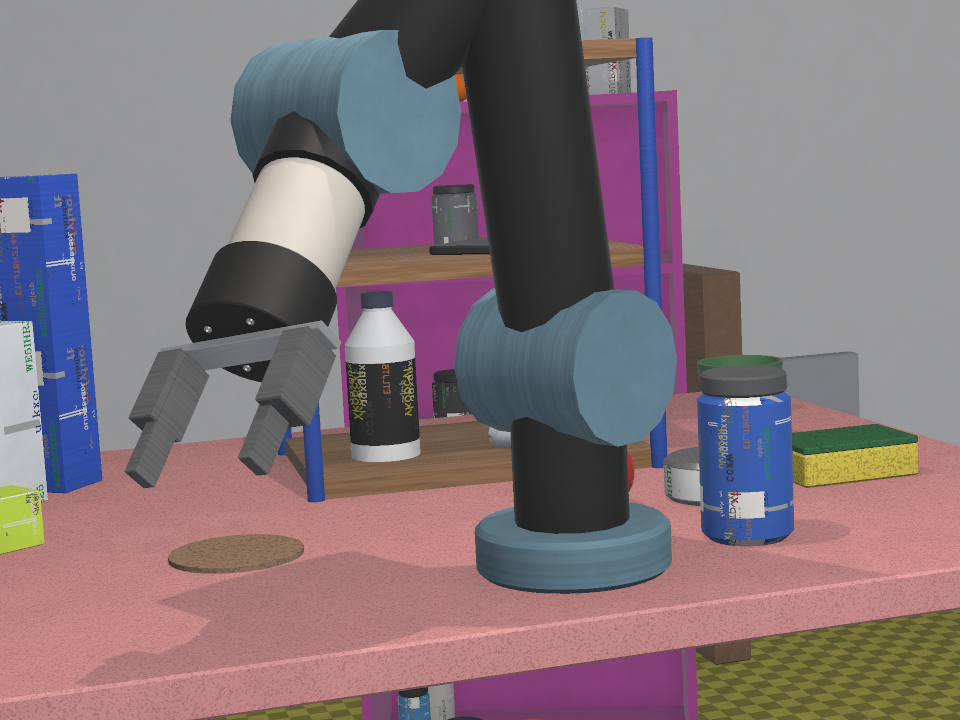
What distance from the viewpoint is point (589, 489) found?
3.688 feet

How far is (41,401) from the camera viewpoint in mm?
1514

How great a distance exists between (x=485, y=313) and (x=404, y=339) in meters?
0.37

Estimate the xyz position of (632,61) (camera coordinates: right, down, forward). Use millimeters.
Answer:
(442, -865, 4791)

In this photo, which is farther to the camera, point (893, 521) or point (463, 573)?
point (893, 521)

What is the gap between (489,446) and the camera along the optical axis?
1557 mm

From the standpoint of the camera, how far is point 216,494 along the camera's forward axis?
148.1 cm

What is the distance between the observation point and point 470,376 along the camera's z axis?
114.7 centimetres

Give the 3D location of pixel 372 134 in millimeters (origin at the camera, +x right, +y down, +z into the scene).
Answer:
(-68, -142, 1045)

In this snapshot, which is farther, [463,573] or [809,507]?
[809,507]

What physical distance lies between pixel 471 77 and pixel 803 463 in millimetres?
489

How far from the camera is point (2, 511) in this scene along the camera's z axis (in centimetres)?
129.5

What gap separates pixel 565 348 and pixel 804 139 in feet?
12.66

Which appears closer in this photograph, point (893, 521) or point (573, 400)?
point (573, 400)

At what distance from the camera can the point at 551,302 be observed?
110.1cm

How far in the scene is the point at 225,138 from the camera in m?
4.92

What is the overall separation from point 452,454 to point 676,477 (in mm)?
258
